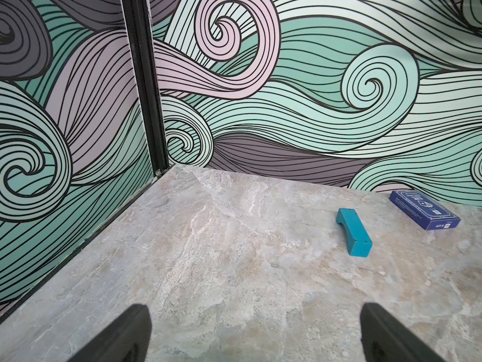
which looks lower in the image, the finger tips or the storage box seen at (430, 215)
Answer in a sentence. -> The finger tips are lower in the image.
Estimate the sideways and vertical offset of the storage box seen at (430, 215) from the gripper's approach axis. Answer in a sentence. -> It's 293 millimeters right and 110 millimeters down in the gripper's frame.
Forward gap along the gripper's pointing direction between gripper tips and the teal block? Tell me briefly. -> Something like 172 millimeters.
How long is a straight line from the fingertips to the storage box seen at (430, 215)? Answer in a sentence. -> I estimate 396 millimeters.
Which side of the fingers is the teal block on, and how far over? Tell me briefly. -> Maybe 142 millimeters right.
